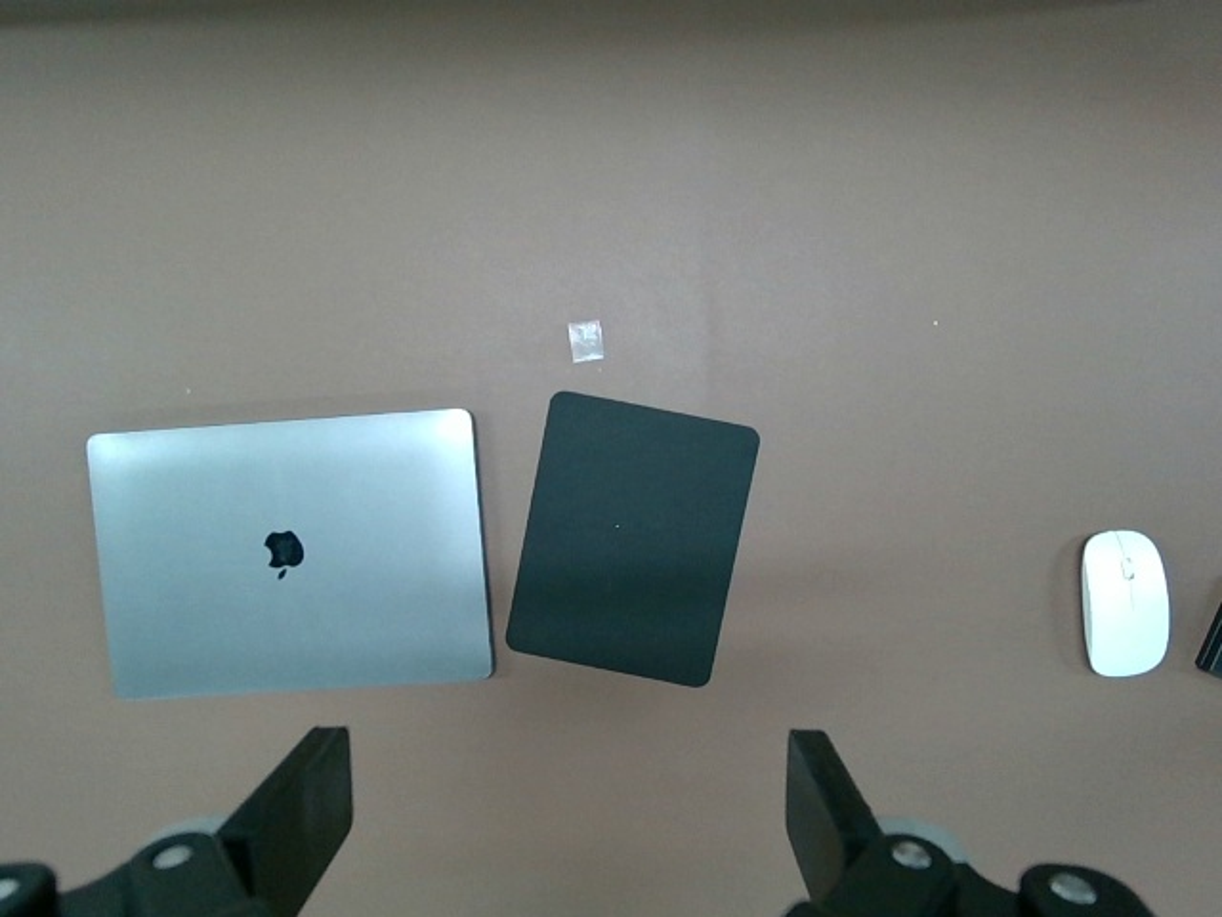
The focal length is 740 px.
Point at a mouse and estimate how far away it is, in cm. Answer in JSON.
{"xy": [1127, 604], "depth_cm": 54.5}
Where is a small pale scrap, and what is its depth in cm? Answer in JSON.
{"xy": [587, 341], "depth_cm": 56.3}
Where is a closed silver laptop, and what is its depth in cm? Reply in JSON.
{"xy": [289, 551], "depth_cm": 56.8}
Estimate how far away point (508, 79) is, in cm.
55.2
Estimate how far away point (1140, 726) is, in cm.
57.3
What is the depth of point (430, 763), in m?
0.59
